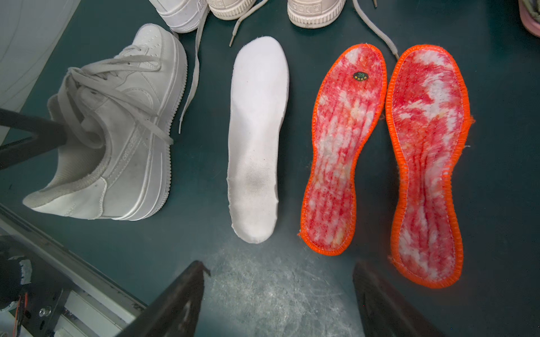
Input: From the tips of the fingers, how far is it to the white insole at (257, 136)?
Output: The gap between the jaw tips and the white insole at (257, 136) is about 16.5cm.
